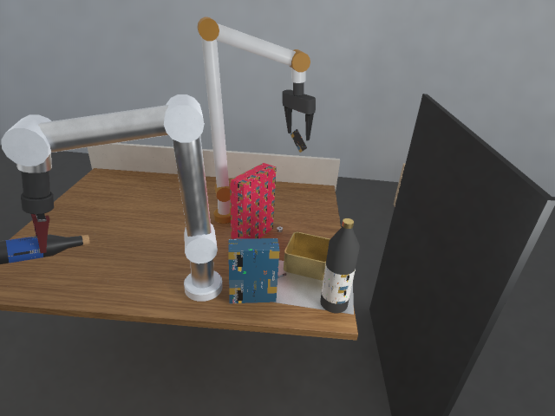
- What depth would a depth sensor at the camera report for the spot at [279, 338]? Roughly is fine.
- Roughly 2.1 m
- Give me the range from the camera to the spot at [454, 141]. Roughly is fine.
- Roughly 1.3 m
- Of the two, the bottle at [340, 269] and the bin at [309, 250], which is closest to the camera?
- The bottle
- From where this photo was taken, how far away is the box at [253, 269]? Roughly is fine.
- Roughly 1.1 m
